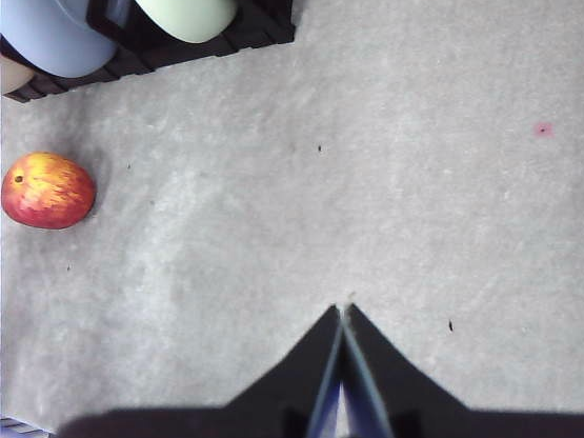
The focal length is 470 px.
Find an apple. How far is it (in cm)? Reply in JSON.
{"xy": [47, 190], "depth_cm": 43.1}
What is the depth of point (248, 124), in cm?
40.2
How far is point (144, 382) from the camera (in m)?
0.40
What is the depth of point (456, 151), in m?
0.31
